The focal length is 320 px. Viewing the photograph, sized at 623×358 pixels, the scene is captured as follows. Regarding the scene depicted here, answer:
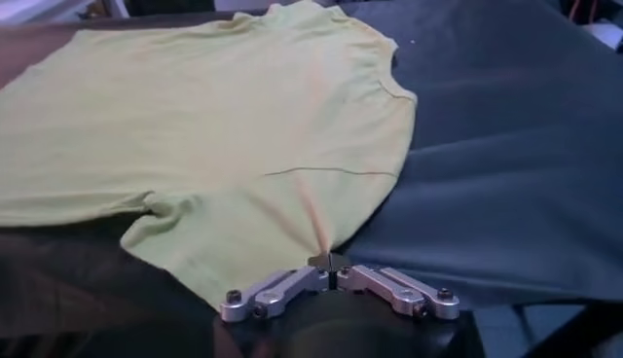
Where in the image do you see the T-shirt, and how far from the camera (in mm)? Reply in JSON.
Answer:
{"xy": [224, 126], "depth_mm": 372}

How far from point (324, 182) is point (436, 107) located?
175mm

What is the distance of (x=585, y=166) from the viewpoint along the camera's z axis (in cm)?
30.2

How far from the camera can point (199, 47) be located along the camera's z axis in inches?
20.13

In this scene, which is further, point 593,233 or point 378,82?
point 378,82

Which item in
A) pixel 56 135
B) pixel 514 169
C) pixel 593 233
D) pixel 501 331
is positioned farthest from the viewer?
pixel 56 135

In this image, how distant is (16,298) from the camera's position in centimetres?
25.0

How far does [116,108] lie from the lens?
40.8cm

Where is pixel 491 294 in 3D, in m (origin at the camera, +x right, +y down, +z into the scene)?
(0.129, 0.079, 0.229)

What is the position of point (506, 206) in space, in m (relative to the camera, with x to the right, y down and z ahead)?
(0.169, 0.019, 0.278)

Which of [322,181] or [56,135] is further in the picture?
[56,135]

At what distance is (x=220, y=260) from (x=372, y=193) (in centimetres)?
14.5

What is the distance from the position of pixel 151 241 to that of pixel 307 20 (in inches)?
17.84

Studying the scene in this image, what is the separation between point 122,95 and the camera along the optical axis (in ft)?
1.406

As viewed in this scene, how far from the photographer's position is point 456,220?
0.892 ft

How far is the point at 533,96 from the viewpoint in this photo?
0.379 meters

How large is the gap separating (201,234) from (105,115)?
24.5cm

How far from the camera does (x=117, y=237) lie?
280 mm
